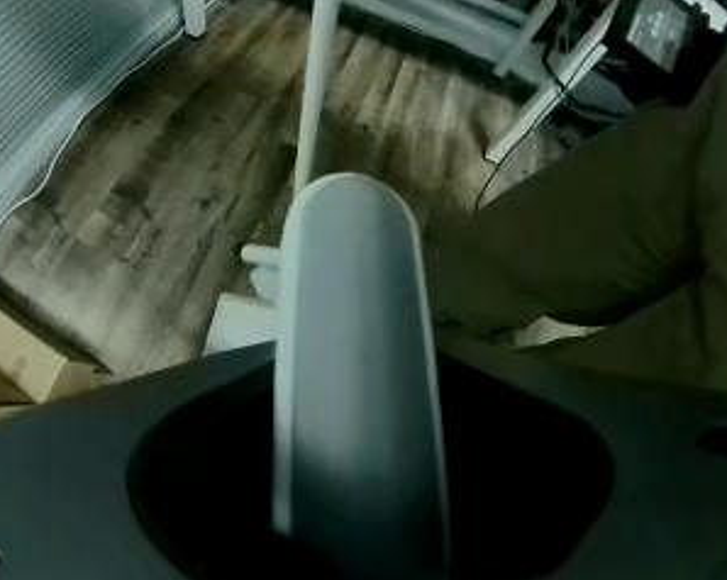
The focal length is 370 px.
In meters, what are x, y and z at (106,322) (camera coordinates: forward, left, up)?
(0.729, 0.548, -0.103)

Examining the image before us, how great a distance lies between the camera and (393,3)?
1.156 metres

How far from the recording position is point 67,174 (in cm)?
74.4

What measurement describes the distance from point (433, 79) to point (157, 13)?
994 mm

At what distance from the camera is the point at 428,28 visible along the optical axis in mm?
1193

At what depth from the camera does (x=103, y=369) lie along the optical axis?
698mm

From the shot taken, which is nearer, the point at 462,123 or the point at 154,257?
the point at 154,257

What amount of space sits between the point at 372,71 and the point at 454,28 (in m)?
0.489

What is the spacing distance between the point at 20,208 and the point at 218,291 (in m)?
0.542

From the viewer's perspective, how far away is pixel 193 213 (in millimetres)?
830

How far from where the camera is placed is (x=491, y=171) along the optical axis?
1122mm

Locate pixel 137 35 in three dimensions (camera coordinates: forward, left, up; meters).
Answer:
(0.816, 0.706, 0.719)

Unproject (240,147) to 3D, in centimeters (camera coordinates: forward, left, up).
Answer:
(89.8, 33.5, 36.6)

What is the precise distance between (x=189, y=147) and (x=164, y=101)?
0.603 feet

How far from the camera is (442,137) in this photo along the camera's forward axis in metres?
1.101

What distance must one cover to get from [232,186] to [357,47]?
28.26 inches

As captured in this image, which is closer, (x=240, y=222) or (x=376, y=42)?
(x=240, y=222)

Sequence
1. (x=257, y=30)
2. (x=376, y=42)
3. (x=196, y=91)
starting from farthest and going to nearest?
1. (x=376, y=42)
2. (x=257, y=30)
3. (x=196, y=91)

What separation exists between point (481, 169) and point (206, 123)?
0.864 m

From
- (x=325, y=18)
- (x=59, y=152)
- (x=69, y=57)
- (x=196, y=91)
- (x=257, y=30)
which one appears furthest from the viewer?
(x=257, y=30)

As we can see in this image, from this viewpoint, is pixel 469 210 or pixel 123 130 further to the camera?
pixel 469 210

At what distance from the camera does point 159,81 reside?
34.03 inches

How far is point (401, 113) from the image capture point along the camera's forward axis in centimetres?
108.1
